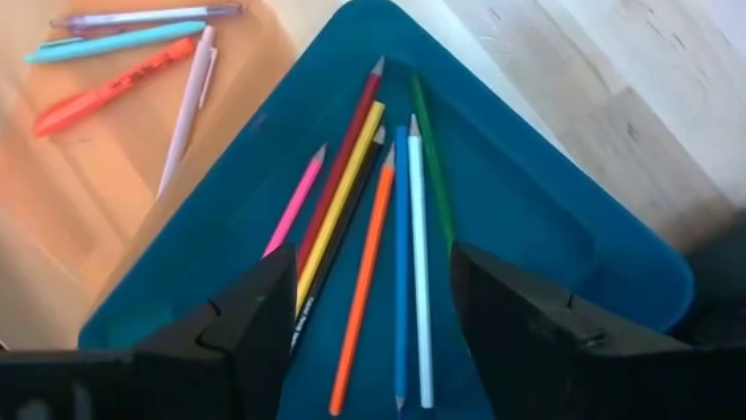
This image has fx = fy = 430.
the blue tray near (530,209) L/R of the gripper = right
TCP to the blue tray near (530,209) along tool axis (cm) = 12
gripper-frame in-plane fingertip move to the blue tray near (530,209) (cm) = right: 10, down: 4
